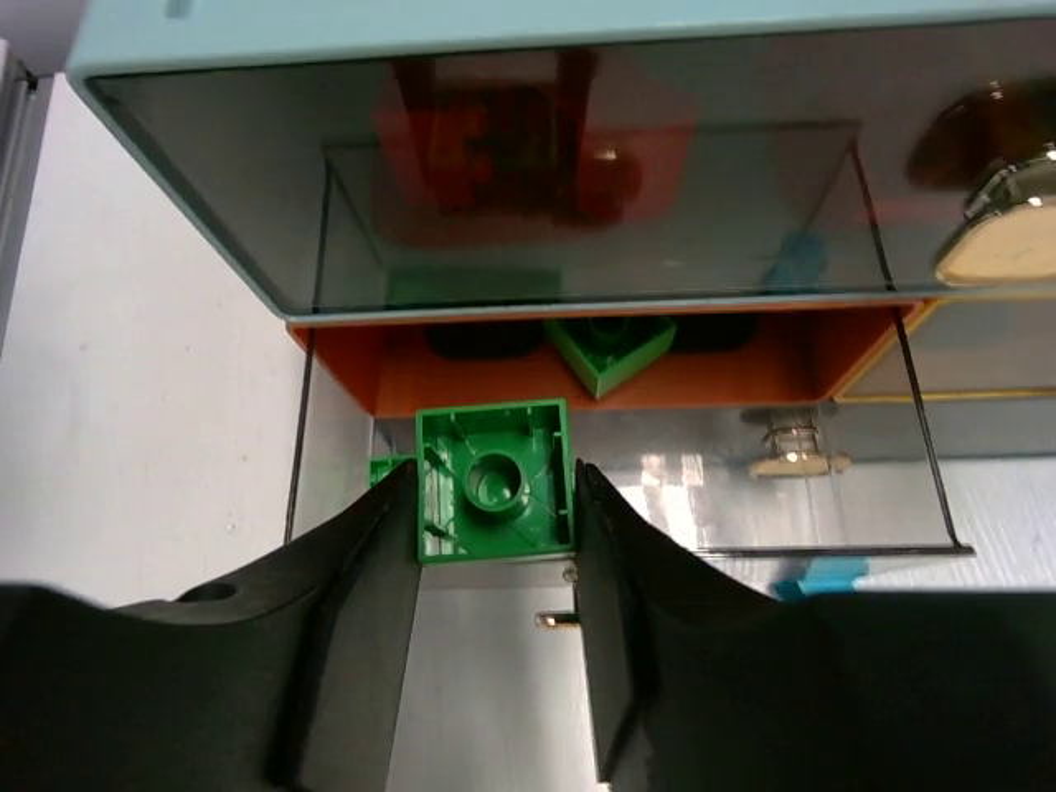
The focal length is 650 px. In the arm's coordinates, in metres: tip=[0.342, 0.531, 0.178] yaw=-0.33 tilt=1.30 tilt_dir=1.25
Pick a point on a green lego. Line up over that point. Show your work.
Green lego: at (492, 480)
Spot straight below the gripper: (501, 477)
Offset right in the image ≈ -0.001 m
Offset up in the image ≈ -0.003 m
Image right, in the arm's axes = (cos(yaw), sin(yaw)) = (cos(-0.33), sin(-0.33)) = (0.946, -0.324)
Image up, in the arm's axes = (-sin(yaw), cos(yaw)) = (0.324, 0.946)
Move = offset right · image right + offset up · image up = -0.001 · (0.946, -0.324) + (-0.003) · (0.324, 0.946) = (-0.002, -0.003) m
Goal = tip + move = (0.342, 0.531) + (-0.002, -0.003) = (0.340, 0.528) m
Distance to move = √((-0.002)² + (-0.003)²) = 0.004 m
Lined up before the move (within 0.02 m)? 0.004 < 0.02, so yes
